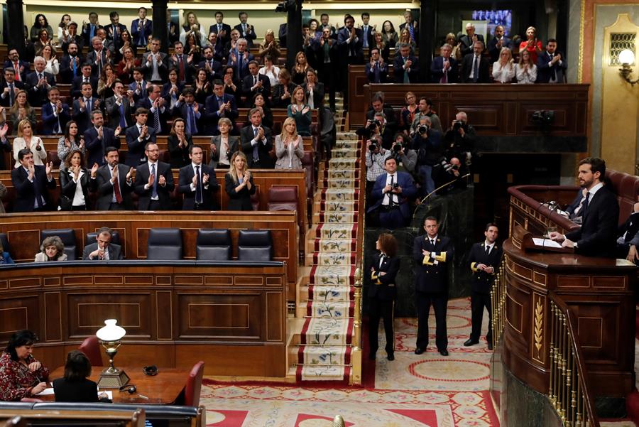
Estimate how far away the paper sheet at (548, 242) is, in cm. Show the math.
Edge pixels: (532, 241), (560, 244)
Real size ≈ 17.9 cm
Size in the image = √((560 - 532)² + (244 - 241)²) = 28 px
Focal length ≈ 880 px
Distance from the camera = focal length · real size / size in the image = 880 · 17.9 / 28 = 562.6 cm
